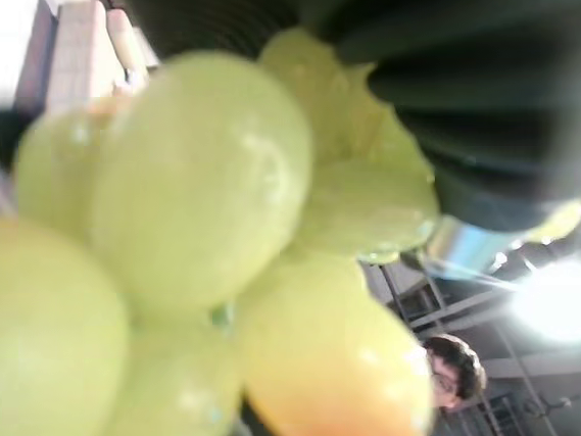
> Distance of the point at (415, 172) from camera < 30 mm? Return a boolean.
False
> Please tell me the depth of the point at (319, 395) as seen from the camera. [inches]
Somewhere near 2.4 in.
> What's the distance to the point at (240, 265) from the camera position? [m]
Depth: 0.061 m.
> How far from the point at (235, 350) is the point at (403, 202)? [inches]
Estimated: 1.9 in.
